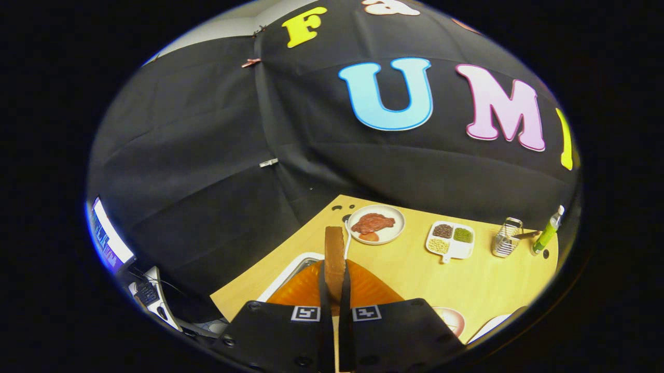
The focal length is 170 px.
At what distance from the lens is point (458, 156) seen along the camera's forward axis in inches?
18.75

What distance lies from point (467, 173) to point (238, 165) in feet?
3.336

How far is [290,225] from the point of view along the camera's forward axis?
3.516 ft

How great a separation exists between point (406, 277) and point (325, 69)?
91.5 cm

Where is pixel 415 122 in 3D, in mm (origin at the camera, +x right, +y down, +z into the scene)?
(274, -286, 501)

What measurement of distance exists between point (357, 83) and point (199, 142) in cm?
74.5

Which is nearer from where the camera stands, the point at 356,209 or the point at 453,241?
the point at 453,241

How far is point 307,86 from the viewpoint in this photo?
63.4 cm

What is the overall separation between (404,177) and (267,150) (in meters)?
0.739

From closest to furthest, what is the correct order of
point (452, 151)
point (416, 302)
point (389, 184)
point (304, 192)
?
1. point (416, 302)
2. point (452, 151)
3. point (389, 184)
4. point (304, 192)

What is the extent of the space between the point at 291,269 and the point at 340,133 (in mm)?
635

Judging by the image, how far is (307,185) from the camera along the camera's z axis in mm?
980

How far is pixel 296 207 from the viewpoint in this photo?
1054mm

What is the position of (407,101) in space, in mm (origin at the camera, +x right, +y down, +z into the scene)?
(243, -363, 471)

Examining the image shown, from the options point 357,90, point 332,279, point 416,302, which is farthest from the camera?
point 357,90

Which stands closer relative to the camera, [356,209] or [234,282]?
[234,282]

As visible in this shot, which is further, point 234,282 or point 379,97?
point 379,97

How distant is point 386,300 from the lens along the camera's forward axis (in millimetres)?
78

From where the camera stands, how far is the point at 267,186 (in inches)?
35.98

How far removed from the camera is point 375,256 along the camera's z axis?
47.7 centimetres

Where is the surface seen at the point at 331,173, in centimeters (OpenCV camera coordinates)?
(-2.8, -11.9, 87.2)

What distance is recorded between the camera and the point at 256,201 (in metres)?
0.863

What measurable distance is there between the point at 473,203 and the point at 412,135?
39.5 centimetres
